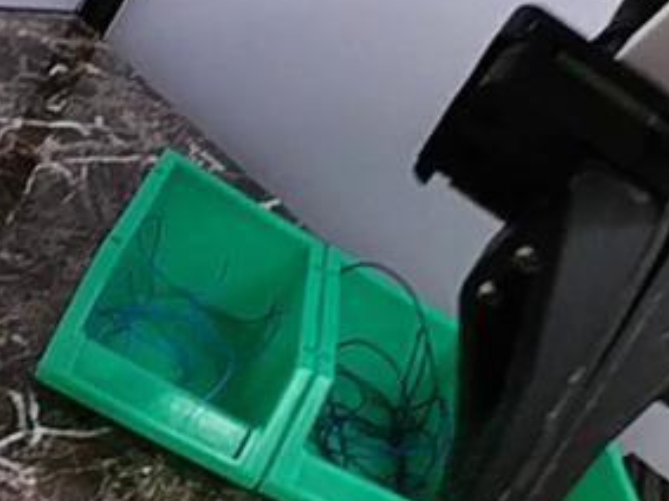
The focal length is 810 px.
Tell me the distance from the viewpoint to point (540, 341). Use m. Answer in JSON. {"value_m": 0.144}
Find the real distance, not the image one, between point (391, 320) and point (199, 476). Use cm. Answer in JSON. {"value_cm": 17.5}
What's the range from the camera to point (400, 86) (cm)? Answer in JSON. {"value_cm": 75.4}
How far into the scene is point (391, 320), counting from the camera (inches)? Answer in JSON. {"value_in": 20.9}
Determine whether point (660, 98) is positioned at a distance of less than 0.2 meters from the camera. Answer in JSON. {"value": true}
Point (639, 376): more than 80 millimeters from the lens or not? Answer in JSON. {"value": true}
